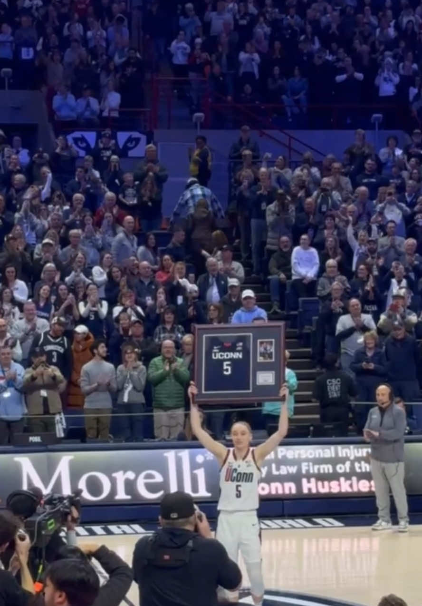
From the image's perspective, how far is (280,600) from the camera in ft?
46.6

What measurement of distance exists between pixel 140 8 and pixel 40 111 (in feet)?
13.3

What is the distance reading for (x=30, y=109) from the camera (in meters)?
29.4

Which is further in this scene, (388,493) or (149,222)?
(149,222)

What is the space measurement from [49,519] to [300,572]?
7.79 metres

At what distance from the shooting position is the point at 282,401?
13.6 metres

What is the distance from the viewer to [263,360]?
696 inches

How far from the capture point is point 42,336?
20.5m

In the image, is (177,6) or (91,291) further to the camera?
(177,6)

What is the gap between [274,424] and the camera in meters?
20.3

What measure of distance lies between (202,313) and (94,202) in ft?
12.8

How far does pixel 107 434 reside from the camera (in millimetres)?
19850

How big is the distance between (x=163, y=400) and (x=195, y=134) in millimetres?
10736

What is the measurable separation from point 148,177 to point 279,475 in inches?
294

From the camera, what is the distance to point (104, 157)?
26841mm

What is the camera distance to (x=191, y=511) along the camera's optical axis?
775cm

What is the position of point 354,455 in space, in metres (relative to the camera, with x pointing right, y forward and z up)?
(1.93, 19.92, -2.06)

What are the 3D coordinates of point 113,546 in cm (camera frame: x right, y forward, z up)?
(-114, 1734, -285)

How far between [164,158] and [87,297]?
790cm

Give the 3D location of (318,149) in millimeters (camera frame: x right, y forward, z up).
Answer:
(2234, 30528, 3190)

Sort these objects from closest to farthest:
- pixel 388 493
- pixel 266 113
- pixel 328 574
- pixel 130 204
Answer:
pixel 328 574 < pixel 388 493 < pixel 130 204 < pixel 266 113

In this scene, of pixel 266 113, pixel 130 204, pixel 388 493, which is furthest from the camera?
pixel 266 113

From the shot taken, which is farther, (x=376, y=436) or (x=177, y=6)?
(x=177, y=6)
